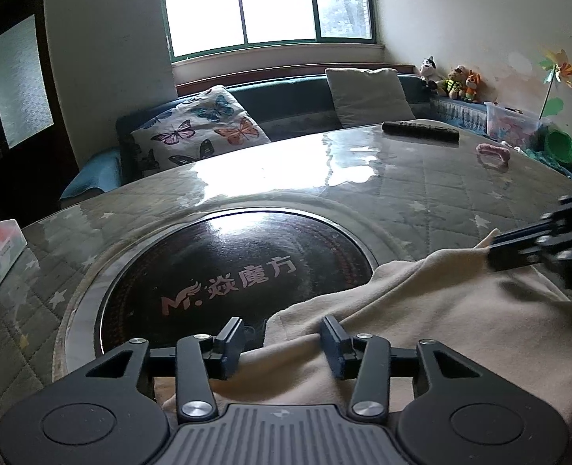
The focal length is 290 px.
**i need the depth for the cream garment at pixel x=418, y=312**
about 0.15 m

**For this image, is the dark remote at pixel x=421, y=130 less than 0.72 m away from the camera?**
yes

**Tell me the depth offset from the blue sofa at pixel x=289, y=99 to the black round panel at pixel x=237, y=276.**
about -1.51 m

